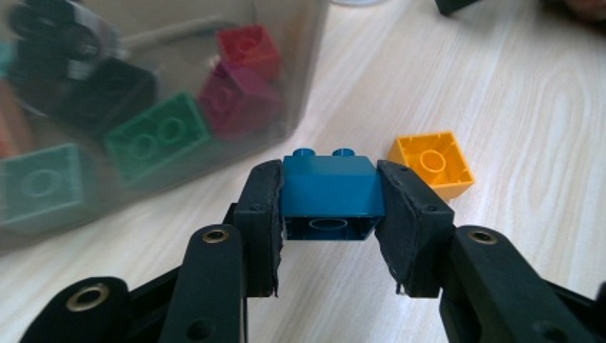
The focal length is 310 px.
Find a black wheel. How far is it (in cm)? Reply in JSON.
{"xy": [80, 46], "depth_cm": 16.0}
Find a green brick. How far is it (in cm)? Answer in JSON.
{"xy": [47, 176], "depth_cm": 14.2}
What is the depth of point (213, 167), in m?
0.176
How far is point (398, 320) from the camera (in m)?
0.142
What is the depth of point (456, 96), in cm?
21.0
